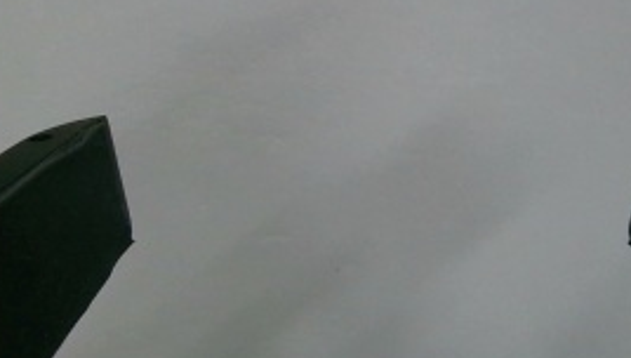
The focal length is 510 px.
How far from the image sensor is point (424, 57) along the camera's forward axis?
188mm

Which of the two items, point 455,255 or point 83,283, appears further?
point 455,255

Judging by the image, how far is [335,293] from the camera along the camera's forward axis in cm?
15.7

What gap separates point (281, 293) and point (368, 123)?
65 millimetres

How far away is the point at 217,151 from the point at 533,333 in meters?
0.117

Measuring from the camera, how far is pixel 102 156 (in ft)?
0.271

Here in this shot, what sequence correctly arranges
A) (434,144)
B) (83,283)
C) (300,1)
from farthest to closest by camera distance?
(300,1)
(434,144)
(83,283)

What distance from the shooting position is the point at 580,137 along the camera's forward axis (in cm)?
17.6

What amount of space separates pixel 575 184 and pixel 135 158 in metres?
0.149

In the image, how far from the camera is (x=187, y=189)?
0.169m

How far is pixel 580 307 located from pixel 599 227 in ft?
0.094

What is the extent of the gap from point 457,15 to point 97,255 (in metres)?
0.163

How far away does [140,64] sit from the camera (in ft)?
0.613

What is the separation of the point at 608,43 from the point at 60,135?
19.4 cm

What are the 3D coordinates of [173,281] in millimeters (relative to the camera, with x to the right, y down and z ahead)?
(-43, 31, 159)

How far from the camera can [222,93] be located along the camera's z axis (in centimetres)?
18.3

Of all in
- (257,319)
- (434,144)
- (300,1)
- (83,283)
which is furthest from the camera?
(300,1)

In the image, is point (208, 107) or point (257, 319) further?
point (208, 107)

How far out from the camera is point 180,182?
17.0 cm

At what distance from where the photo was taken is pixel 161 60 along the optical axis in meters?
0.188

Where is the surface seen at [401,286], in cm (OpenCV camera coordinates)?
(2.7, 3.3, 15.8)

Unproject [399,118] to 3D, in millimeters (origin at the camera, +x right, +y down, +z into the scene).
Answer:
(30, -21, 179)
